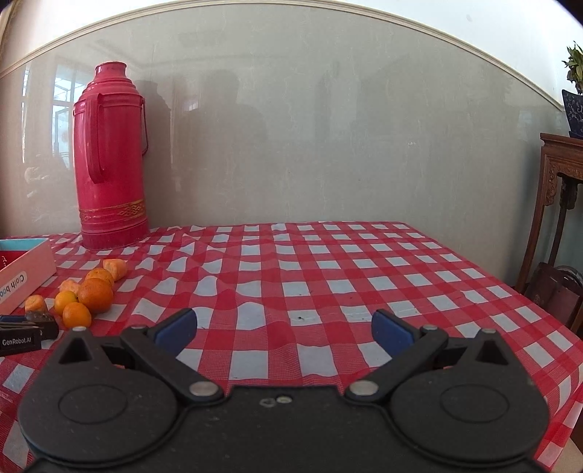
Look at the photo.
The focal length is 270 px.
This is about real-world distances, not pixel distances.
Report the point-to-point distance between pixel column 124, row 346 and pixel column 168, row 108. 0.568 m
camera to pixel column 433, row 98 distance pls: Roughly 0.538 m from the viewpoint.
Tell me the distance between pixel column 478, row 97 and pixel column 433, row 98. It's about 0.190 m.
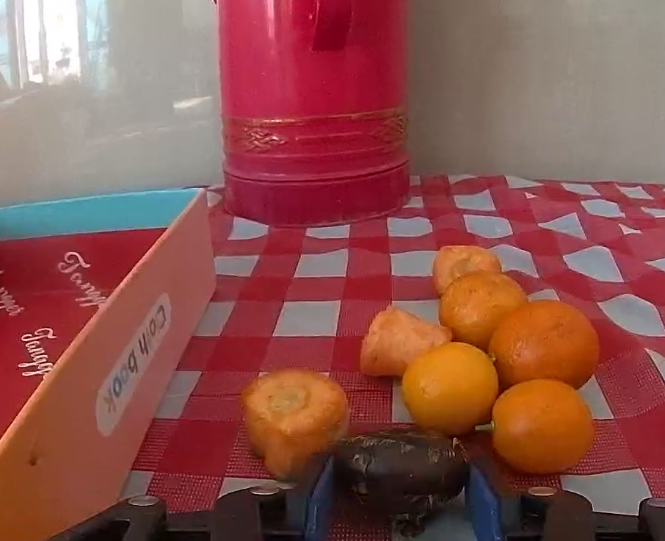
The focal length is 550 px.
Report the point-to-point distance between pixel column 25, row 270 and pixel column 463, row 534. 0.289 m
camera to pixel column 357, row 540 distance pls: Roughly 0.143 m from the viewpoint.
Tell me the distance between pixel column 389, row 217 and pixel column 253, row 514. It's about 0.317 m.
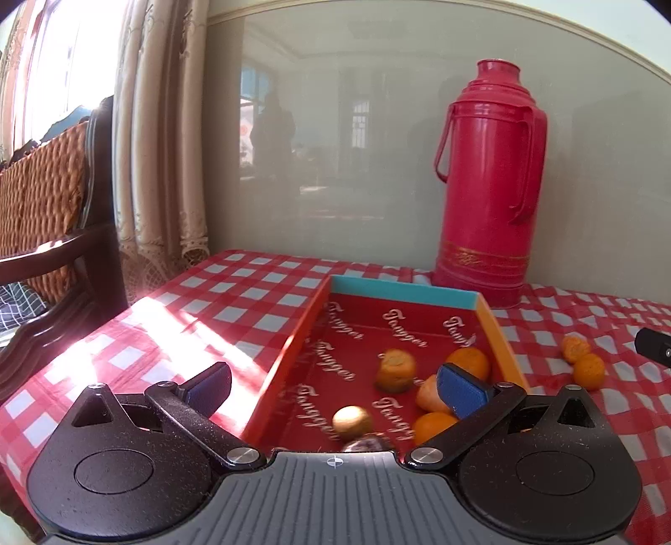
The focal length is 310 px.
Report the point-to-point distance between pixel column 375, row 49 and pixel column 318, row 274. 0.424 m
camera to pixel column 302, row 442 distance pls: Roughly 0.197 m from the viewpoint.
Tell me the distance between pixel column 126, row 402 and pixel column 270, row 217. It's about 0.562 m.
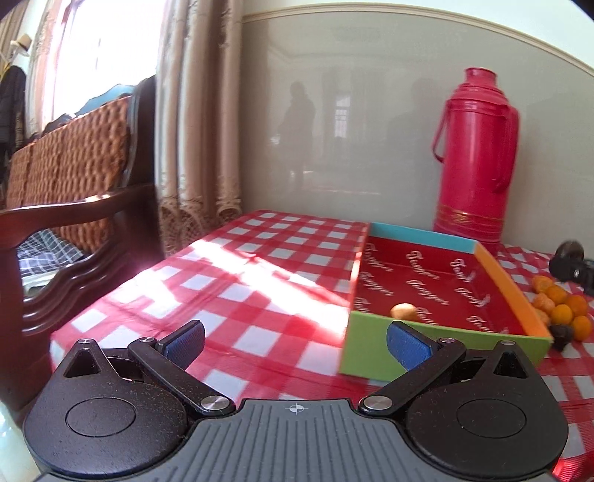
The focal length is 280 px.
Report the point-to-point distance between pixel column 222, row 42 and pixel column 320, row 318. 0.638 m
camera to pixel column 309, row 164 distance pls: Roughly 0.627 m from the viewpoint.
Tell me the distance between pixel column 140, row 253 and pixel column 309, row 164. It's about 0.489 m.
